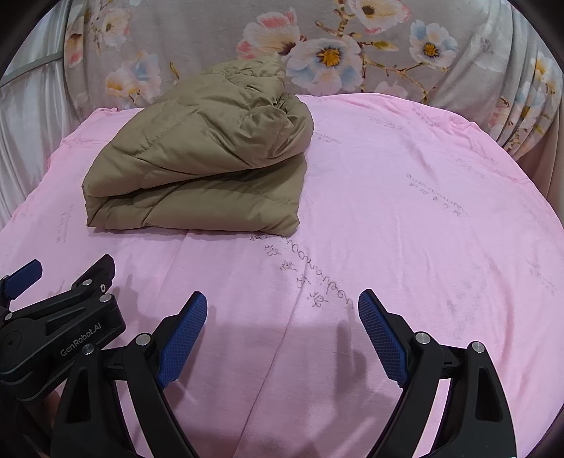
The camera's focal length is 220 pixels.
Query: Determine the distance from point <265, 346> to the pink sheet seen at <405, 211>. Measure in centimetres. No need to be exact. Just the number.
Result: 19
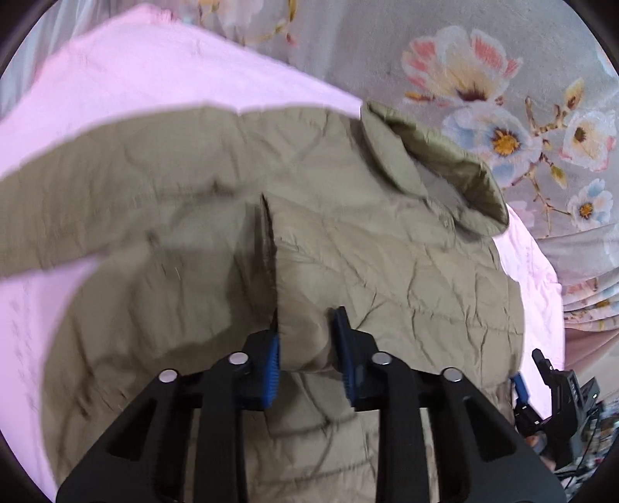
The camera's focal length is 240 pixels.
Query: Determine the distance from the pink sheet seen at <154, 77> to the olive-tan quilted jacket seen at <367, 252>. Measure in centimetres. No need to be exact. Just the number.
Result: 34
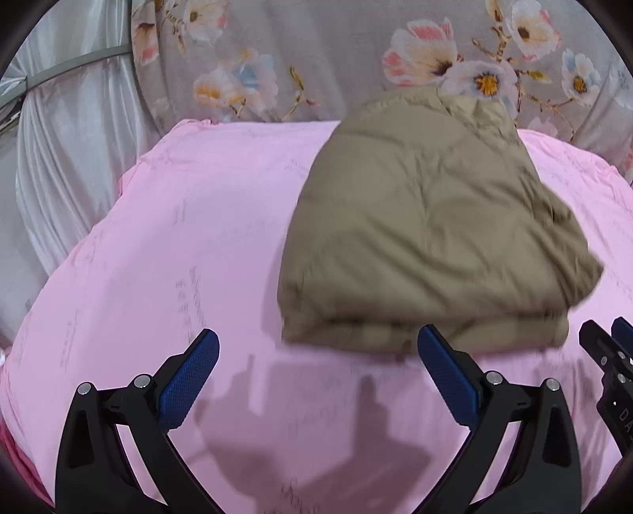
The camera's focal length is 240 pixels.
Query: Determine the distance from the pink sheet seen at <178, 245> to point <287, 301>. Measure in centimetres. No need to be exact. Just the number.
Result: 22
